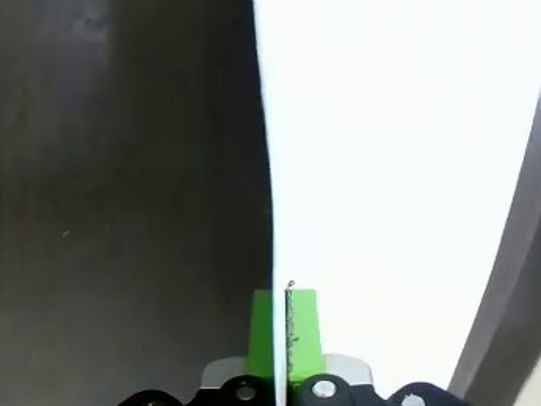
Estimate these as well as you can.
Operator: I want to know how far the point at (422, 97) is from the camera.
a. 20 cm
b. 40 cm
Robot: a. 20 cm
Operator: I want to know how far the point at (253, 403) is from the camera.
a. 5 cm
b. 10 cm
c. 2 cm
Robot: b. 10 cm
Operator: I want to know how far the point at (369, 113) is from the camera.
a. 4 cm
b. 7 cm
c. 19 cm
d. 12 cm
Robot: c. 19 cm
